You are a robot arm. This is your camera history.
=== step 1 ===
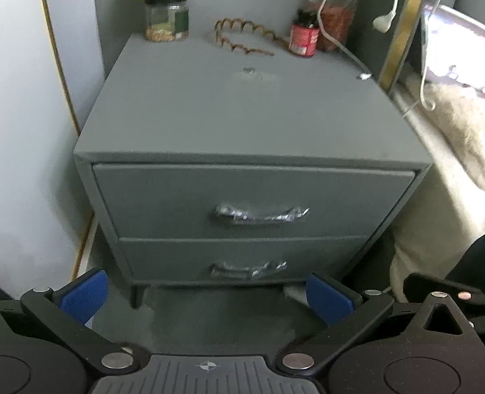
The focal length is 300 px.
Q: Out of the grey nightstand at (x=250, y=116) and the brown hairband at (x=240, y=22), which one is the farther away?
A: It would be the brown hairband.
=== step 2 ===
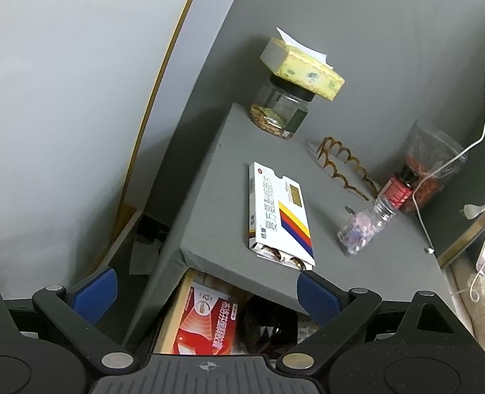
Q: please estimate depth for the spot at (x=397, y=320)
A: 0.088 meters, roughly.
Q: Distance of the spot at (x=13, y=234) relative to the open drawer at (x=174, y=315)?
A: About 0.169 meters apart.
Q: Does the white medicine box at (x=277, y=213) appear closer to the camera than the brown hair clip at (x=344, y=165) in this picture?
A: yes
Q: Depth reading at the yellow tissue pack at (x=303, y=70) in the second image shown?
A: It's roughly 0.446 meters from the lens.
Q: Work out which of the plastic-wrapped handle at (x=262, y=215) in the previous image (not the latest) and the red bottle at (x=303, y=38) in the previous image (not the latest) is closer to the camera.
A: That's the plastic-wrapped handle.
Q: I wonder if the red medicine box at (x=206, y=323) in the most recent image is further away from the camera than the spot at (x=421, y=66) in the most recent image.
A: no
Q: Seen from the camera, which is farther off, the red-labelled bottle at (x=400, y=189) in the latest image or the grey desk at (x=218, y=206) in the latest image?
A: Farther: the red-labelled bottle
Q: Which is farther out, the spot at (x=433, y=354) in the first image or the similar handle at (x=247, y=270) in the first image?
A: Looks like the similar handle at (x=247, y=270) in the first image.
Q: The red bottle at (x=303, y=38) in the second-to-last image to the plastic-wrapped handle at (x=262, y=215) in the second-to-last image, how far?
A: The distance is about 0.348 meters.
